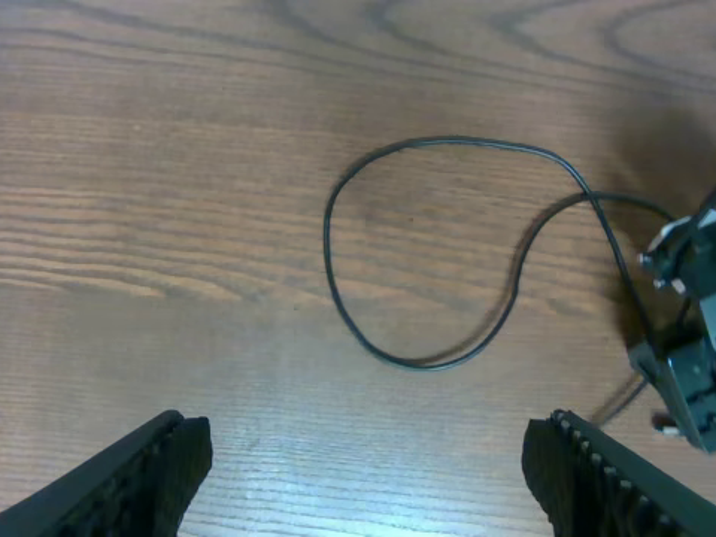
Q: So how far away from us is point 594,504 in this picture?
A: It's roughly 3.0 in from the lens.
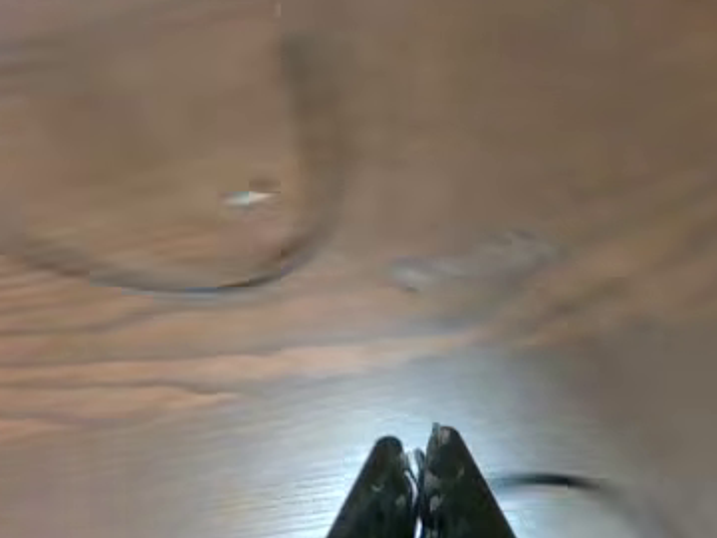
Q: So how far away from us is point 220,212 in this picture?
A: It's roughly 13.7 in from the lens.
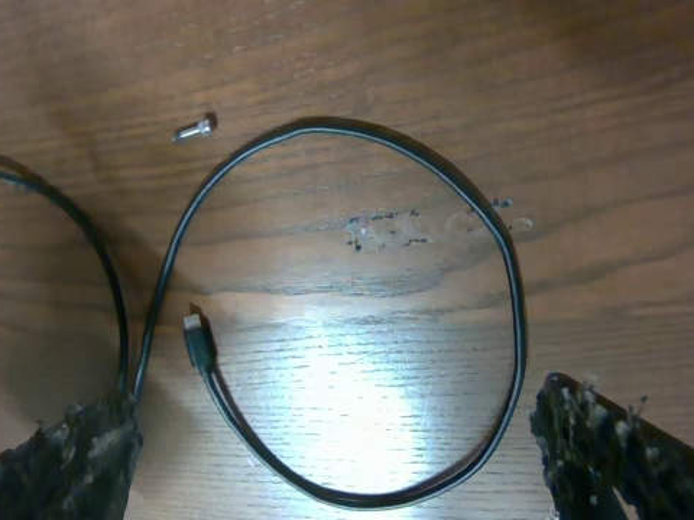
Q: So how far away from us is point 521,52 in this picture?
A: It's roughly 7.4 in from the lens.
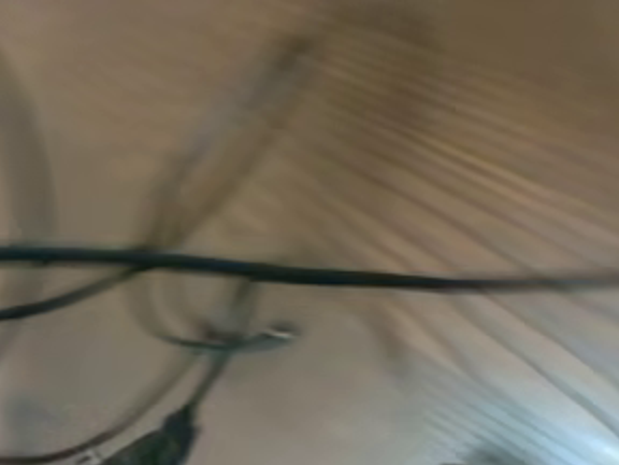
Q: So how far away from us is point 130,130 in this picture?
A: It's roughly 19.9 in from the lens.
